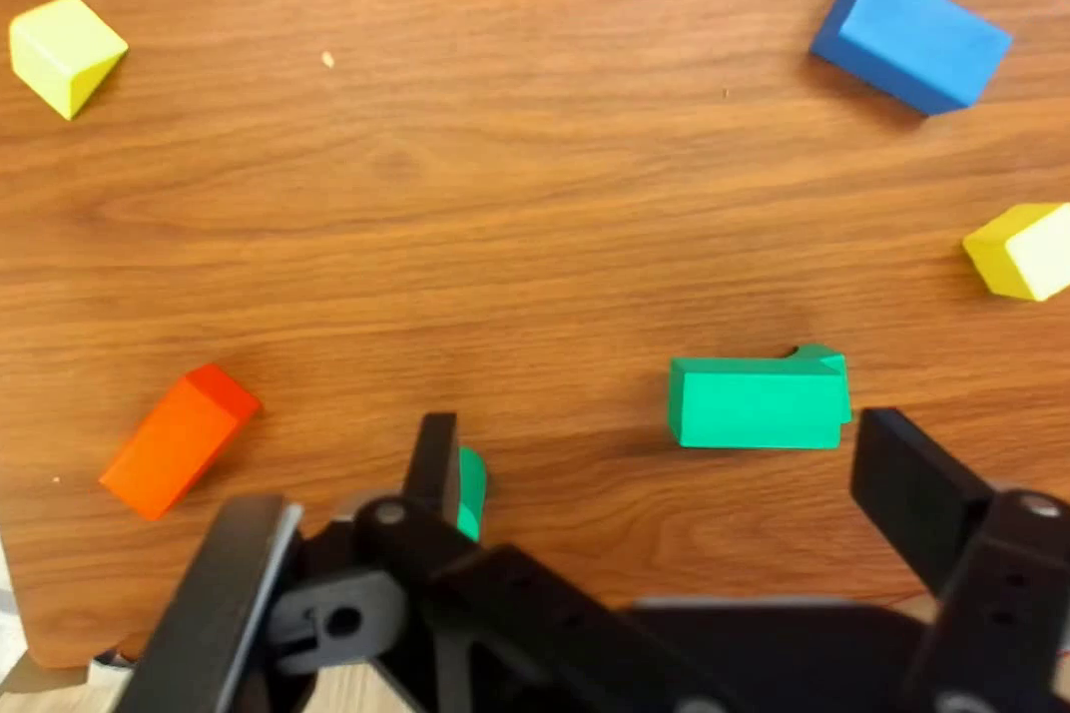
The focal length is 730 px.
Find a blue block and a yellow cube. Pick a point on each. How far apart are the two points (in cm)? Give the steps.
Blue block: pixel (916, 50), depth ≈ 28.9 cm
Yellow cube: pixel (1033, 253), depth ≈ 30.8 cm
Gap in the image plane ≈ 9.7 cm
Depth gap = 30.8 − 28.9 = 1.9 cm
Total distance = √(gap in the image plane² + depth gap²) = √(9.7² + 1.9²) = 9.9 cm
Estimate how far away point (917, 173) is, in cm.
33.0
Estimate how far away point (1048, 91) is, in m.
0.322
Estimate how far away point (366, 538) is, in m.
0.108
